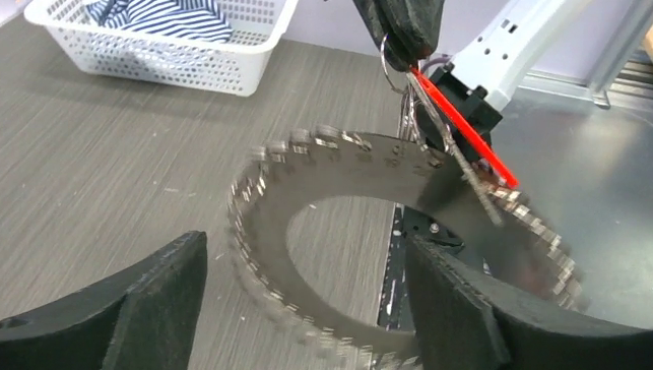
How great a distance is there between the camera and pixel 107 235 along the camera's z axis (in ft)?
1.55

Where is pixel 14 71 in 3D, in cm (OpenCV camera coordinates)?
(-47.3, -17.2, 64.3)

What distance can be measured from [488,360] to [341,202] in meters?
0.45

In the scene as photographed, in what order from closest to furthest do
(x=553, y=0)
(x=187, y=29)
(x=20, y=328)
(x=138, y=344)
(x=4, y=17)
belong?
(x=20, y=328) → (x=138, y=344) → (x=553, y=0) → (x=187, y=29) → (x=4, y=17)

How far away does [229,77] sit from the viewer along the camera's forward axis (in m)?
0.61

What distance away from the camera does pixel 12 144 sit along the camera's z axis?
54.7 cm

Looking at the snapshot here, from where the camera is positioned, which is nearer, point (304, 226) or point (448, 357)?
point (448, 357)

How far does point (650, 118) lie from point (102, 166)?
31.99 inches

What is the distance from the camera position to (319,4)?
74.3cm

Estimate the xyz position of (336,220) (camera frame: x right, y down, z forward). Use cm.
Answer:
(1.1, 4.1, 51.6)

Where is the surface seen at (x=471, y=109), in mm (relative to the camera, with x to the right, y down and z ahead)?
(142, -74, 436)

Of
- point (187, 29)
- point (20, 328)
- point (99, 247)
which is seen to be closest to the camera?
point (20, 328)

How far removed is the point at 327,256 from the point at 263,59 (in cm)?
28.2

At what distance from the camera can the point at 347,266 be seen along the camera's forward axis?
1.560ft

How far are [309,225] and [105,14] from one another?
0.50 meters

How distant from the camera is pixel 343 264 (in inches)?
18.75

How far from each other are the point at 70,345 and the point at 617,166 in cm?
71.6

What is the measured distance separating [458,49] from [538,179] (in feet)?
0.95

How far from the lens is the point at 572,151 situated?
2.079 feet

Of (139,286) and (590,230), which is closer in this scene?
(139,286)

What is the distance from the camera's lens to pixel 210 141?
583 millimetres

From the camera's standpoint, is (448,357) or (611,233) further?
(611,233)

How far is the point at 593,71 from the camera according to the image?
0.74 meters
